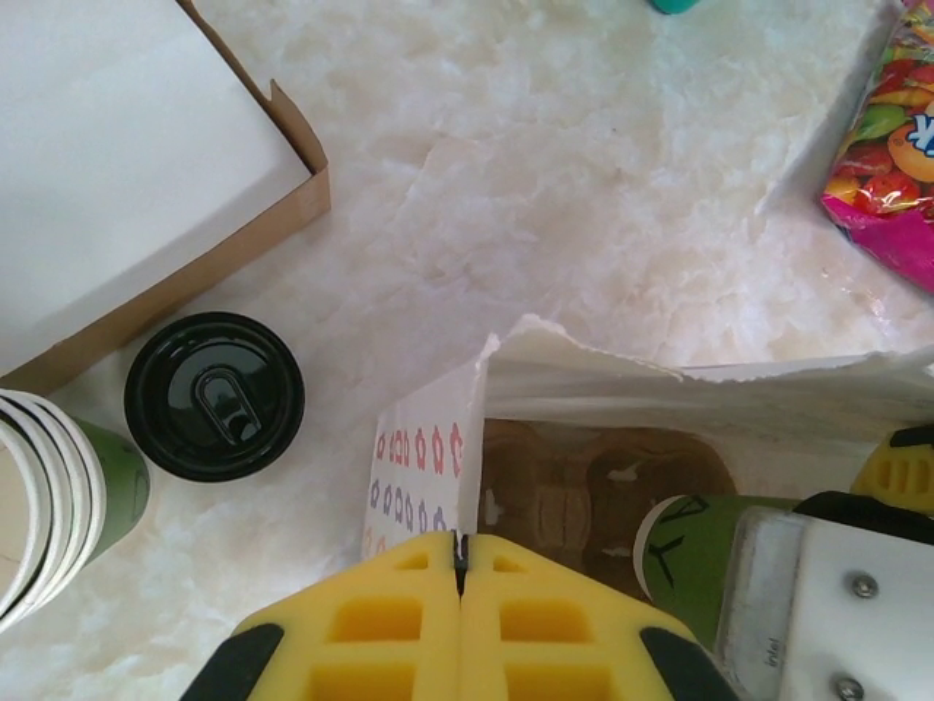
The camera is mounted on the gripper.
Input: When the cardboard box located at (307, 203) is dragged toward the photo's centre, which side of it trails, left or right?
Output: Left.
Input: Would cropping away the right half of this picture keep the black lid in view?
Output: Yes.
